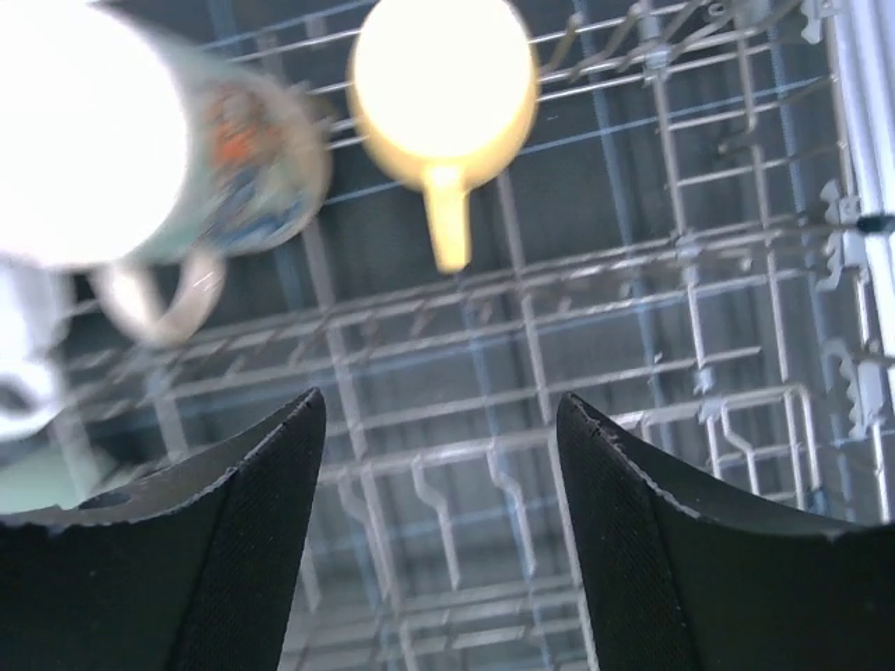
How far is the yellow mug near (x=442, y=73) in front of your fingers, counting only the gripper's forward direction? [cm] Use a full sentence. Only counting the approach direction, the yellow mug near (x=442, y=73) is forward of the fingertip plane by 10.1 cm.
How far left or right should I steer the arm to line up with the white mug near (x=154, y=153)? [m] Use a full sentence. The lateral move that lines the hand up with the white mug near (x=154, y=153) is 0.082 m left.
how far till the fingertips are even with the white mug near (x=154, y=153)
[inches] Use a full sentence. Counting only the direction the gripper points, the white mug near (x=154, y=153) is ahead of the jaw tips by 2.2 in.
